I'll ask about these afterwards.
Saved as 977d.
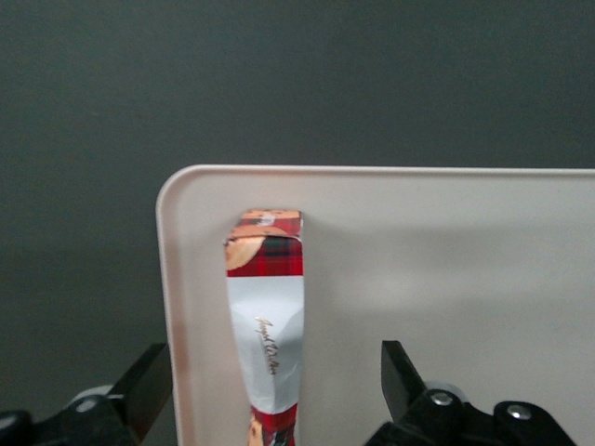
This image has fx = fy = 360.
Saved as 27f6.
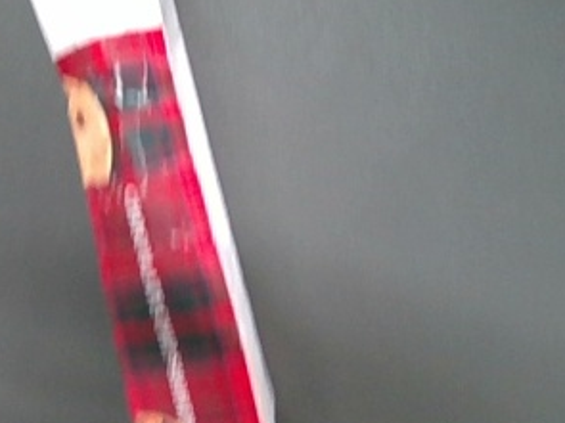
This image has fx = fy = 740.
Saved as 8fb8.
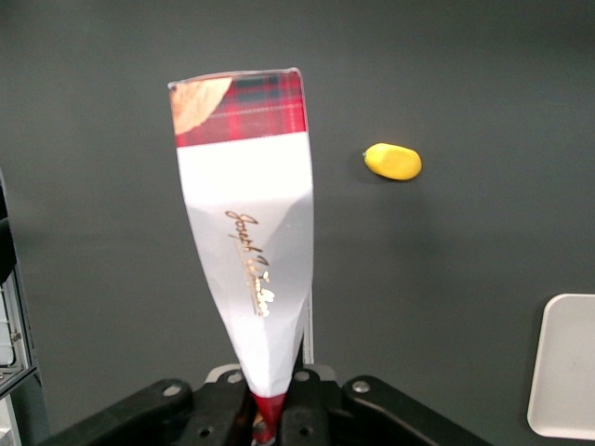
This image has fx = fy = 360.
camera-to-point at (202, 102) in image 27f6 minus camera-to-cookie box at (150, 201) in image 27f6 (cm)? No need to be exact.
7

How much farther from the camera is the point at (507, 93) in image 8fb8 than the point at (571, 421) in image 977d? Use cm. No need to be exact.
22

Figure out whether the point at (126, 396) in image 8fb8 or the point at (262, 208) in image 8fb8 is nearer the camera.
point at (262, 208) in image 8fb8

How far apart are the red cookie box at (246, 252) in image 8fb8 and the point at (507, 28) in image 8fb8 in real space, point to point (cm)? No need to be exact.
57

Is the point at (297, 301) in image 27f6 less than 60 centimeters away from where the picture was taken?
yes

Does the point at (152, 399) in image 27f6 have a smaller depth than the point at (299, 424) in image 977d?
yes

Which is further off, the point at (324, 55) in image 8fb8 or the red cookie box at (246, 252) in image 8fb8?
point at (324, 55) in image 8fb8

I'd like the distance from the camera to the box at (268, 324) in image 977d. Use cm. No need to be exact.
16

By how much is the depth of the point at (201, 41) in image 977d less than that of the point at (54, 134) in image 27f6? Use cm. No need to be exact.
8

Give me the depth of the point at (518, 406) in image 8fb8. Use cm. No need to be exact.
62

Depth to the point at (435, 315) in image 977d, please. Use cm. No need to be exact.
27

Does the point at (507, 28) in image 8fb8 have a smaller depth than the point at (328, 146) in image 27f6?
no

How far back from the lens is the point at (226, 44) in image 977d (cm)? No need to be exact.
22

